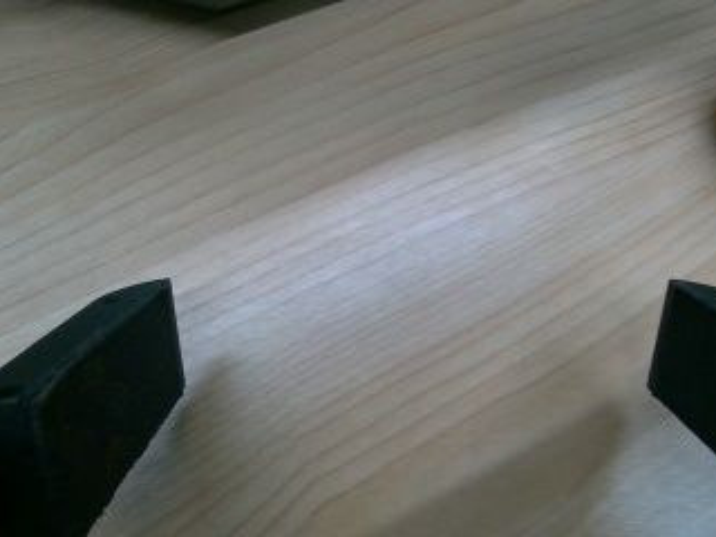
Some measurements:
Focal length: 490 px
What's the depth to the surface at 323,256?
A. 0.315 m B. 0.070 m C. 0.149 m
C
What's the distance from my viewpoint to the surface at 352,305?
A. 0.141 m B. 0.072 m C. 0.037 m
A
Estimate depth: the surface at 227,251.
A. 0.898 m B. 0.272 m C. 0.494 m D. 0.150 m
D
